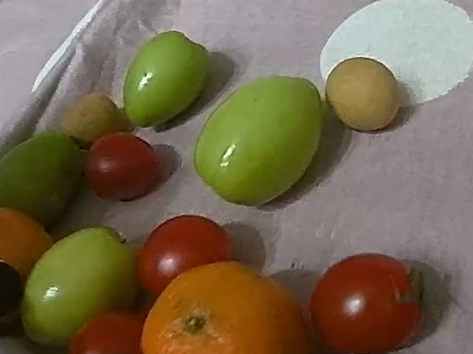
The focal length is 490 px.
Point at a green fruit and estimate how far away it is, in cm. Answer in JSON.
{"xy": [259, 141], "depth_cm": 14.7}
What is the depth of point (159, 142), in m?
0.207
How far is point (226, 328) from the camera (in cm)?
10.8
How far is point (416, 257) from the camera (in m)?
0.135
